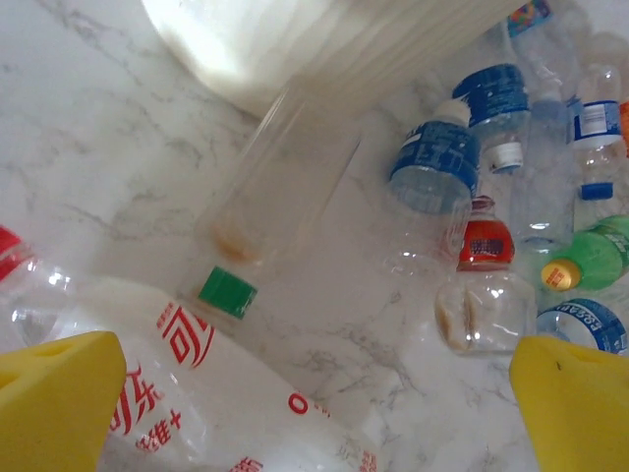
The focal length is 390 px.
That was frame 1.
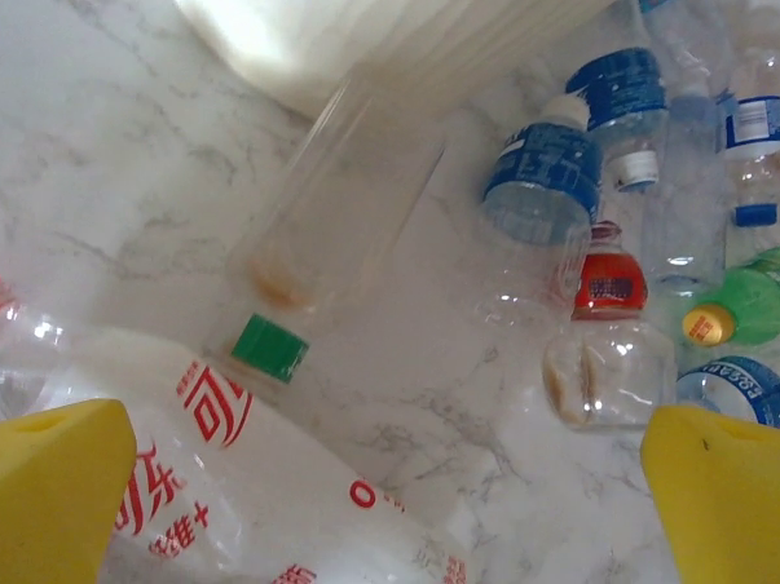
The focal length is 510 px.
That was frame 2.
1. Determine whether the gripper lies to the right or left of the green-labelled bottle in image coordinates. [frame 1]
left
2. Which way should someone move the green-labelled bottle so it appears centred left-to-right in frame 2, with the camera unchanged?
left
